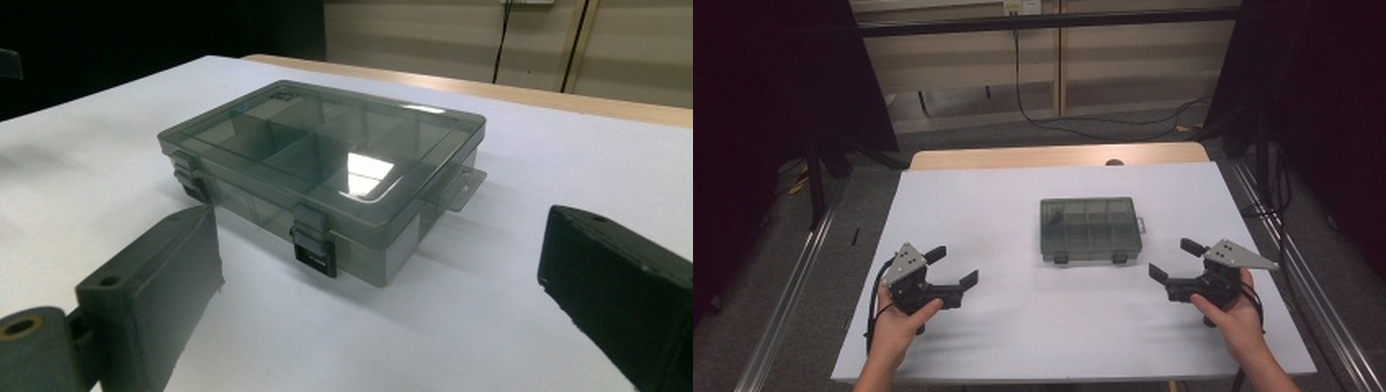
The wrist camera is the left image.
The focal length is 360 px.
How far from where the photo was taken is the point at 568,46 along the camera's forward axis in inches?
47.96

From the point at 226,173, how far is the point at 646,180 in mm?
287

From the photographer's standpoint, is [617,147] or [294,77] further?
[294,77]

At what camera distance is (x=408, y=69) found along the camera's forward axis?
155.4cm

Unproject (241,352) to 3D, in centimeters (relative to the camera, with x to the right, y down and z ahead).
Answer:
(-5.0, 7.4, 16.7)

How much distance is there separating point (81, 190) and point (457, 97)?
0.374m

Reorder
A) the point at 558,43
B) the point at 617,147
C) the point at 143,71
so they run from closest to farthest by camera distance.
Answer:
the point at 617,147, the point at 143,71, the point at 558,43

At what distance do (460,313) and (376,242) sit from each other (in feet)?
0.183

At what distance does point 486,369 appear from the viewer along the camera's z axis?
15.1cm

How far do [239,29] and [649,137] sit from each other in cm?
122.4

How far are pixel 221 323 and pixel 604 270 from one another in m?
0.167

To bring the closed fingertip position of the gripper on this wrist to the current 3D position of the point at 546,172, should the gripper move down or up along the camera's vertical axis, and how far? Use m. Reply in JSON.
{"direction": "up", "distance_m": 0.024}

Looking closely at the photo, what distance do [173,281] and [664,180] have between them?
1.020 ft

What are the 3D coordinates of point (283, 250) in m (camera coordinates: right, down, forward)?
(-0.039, 0.034, 0.220)

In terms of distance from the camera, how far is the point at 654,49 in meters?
1.115

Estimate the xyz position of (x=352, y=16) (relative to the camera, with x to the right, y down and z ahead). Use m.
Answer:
(0.027, -0.780, 1.547)

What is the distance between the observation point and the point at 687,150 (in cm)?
27.0

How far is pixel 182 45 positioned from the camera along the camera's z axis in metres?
1.039

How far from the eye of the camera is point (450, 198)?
20.0 cm

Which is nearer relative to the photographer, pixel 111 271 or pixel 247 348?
pixel 111 271

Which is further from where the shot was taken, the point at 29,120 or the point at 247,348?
the point at 29,120

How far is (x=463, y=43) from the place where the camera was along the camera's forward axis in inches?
54.24

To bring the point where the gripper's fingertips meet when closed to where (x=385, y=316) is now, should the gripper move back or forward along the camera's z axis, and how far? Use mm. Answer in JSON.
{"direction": "forward", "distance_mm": 64}

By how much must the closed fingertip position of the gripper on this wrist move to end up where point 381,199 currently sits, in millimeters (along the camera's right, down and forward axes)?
(9, -4, 64)

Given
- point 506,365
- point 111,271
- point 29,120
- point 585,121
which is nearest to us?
point 111,271

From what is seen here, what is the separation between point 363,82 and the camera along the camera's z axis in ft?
1.491

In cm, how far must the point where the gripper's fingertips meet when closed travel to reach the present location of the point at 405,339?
8.3
